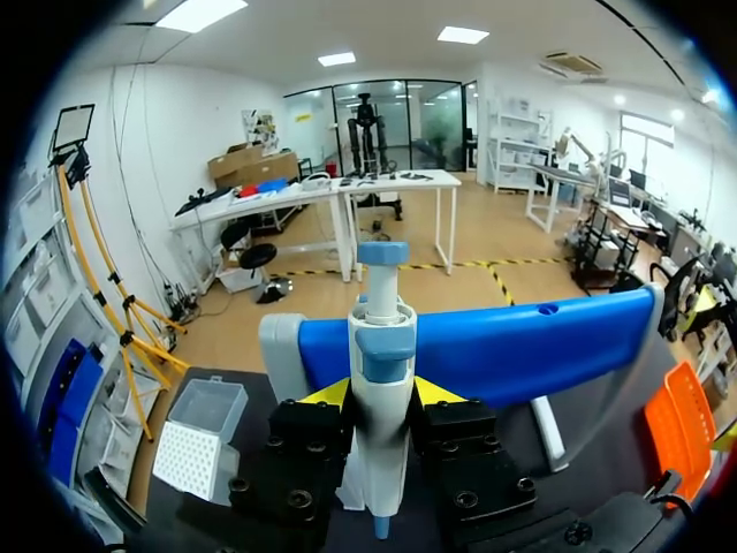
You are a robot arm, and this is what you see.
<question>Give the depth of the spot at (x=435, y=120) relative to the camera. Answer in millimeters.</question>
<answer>approx. 4396 millimeters</answer>
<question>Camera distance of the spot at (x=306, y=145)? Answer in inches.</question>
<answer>approx. 185.1 inches</answer>
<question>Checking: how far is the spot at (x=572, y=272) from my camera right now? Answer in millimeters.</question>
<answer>approx. 1750 millimeters</answer>
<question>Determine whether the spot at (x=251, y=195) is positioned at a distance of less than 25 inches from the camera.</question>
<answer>no</answer>
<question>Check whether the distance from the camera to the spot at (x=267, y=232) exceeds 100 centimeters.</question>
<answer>yes</answer>
